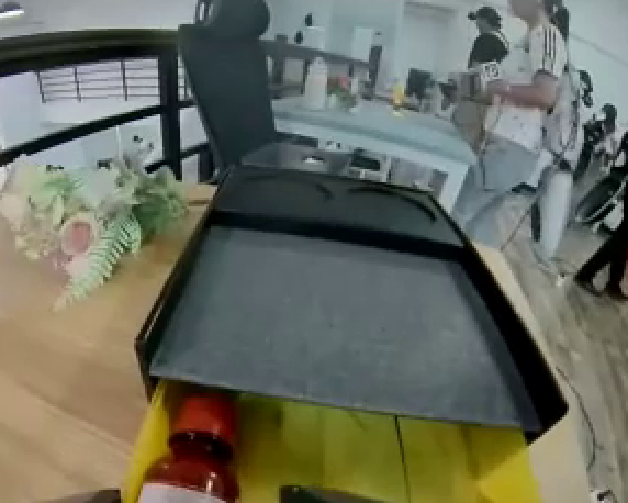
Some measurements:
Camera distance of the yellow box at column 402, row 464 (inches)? 6.7 in
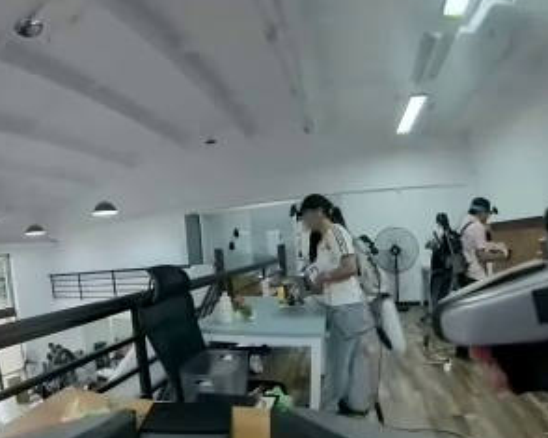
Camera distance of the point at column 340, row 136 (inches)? 230.7 in
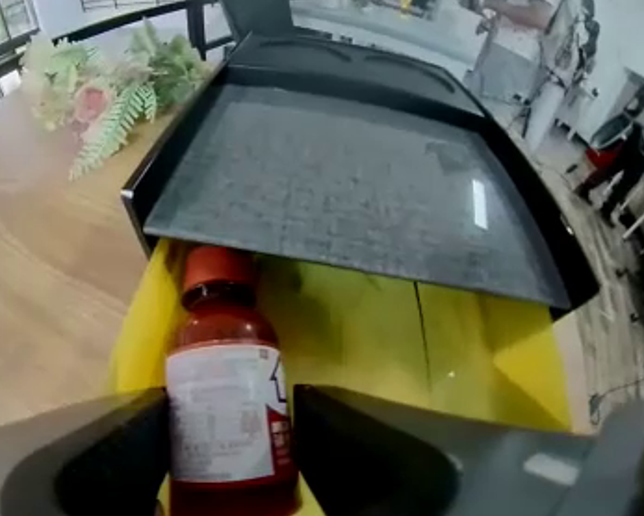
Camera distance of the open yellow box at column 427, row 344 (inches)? 6.2 in
